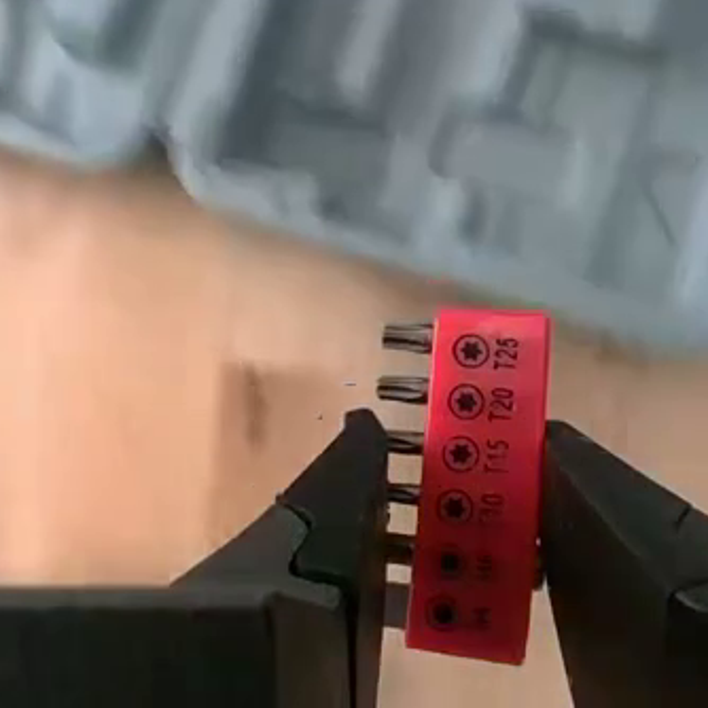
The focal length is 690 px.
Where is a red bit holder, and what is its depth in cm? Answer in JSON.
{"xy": [475, 475], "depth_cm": 9.4}
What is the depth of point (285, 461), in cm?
16.8
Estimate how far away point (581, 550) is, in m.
0.08
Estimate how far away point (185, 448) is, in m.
0.17
